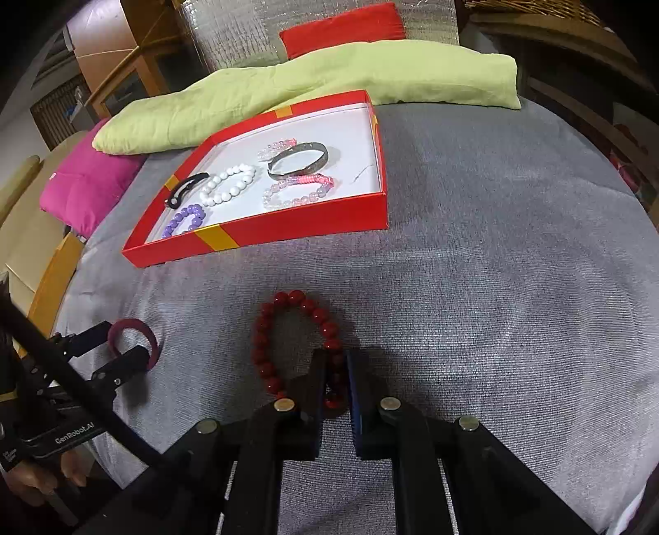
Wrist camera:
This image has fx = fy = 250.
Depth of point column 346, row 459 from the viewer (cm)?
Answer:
10.0 centimeters
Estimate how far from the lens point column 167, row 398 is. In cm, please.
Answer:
13.4 centimeters
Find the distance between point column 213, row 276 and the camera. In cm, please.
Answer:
17.8 centimeters
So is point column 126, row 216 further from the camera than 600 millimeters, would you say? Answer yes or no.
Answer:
No
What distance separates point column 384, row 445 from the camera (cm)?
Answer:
6.4 centimeters
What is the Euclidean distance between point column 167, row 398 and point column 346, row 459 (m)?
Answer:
0.125 meters
